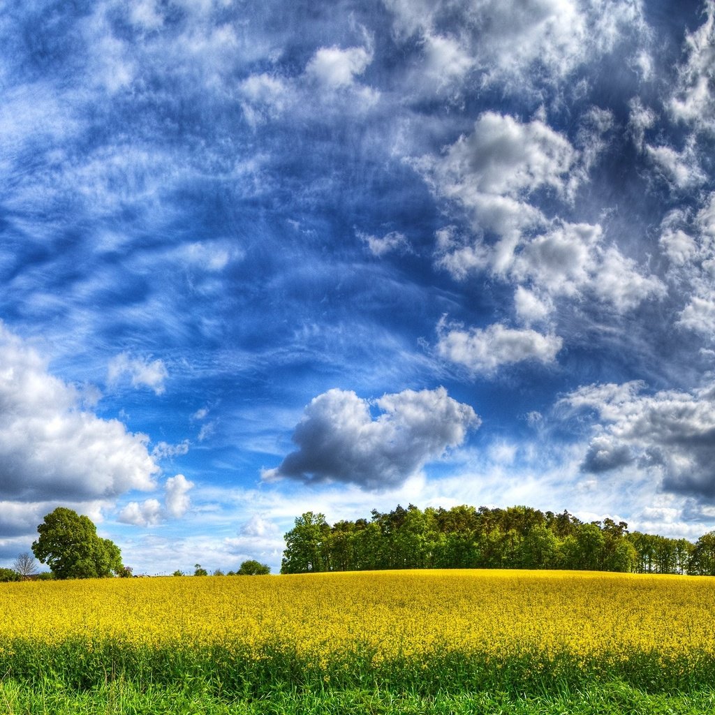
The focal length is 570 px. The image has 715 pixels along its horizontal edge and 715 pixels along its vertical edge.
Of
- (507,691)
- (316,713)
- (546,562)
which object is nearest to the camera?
(316,713)

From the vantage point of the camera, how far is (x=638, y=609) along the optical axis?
22859 millimetres

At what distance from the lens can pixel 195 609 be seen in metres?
19.4

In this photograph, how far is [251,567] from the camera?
66250mm

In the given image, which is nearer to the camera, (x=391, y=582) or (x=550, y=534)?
(x=391, y=582)

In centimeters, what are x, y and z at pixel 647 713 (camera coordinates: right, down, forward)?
(485, 594, 959)

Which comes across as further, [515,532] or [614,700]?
[515,532]

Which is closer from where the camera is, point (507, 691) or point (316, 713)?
point (316, 713)

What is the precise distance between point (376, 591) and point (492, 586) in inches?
261

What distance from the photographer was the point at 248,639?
13477 millimetres

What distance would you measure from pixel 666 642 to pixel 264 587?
2082 centimetres

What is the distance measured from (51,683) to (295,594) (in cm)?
1292

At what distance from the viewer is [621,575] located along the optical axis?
44.3 m

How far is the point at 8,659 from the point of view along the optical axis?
15.6m

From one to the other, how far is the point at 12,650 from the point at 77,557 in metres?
35.5

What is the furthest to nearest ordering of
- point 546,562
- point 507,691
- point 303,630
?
1. point 546,562
2. point 303,630
3. point 507,691

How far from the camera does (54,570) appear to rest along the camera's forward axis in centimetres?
4762

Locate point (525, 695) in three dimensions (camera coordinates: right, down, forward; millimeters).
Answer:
(3362, 6773, 11492)

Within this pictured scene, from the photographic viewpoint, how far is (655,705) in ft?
32.2

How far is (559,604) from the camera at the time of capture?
22.1 m

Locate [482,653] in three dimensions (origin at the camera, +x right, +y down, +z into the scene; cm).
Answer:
(275, 650, 1261)

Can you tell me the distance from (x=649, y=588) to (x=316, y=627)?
25109 millimetres

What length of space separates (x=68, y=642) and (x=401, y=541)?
57.1 metres
